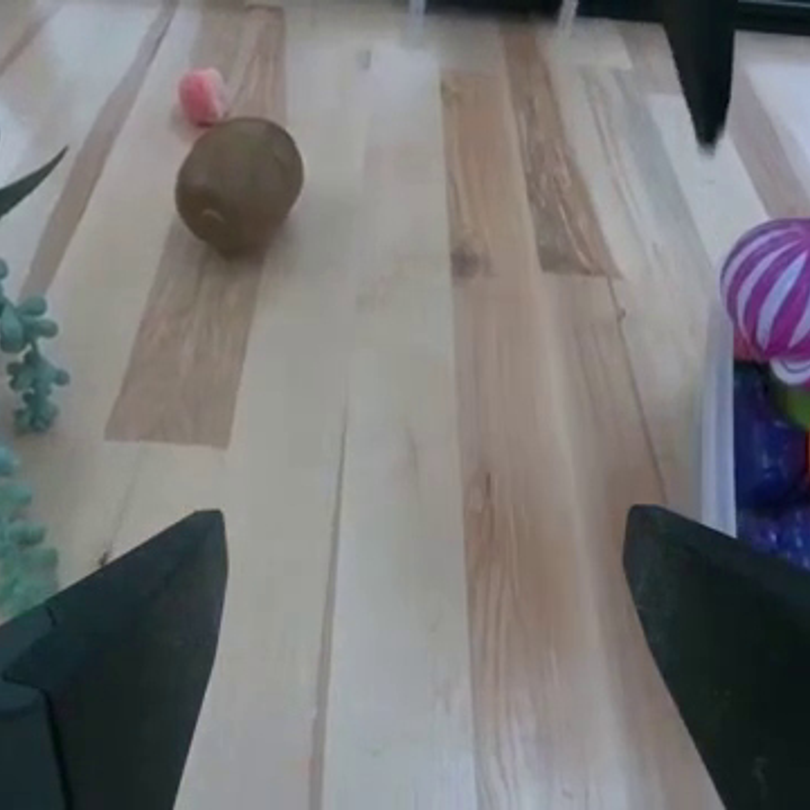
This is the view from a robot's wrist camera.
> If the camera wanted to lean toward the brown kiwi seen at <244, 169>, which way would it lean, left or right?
left
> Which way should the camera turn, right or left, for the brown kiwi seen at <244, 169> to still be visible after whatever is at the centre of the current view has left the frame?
left
